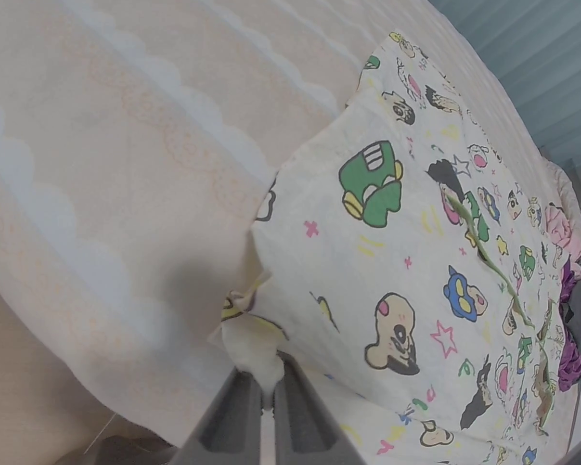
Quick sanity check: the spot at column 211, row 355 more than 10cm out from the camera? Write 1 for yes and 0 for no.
0
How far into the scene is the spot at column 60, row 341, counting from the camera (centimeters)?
6.4
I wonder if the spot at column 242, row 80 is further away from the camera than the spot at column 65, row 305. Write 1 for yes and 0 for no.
1
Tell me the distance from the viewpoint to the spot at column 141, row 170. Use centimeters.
8.6
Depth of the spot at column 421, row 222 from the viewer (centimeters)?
15.1
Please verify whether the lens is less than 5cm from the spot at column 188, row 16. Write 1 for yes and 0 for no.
0
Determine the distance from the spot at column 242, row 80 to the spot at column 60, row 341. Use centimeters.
15.0
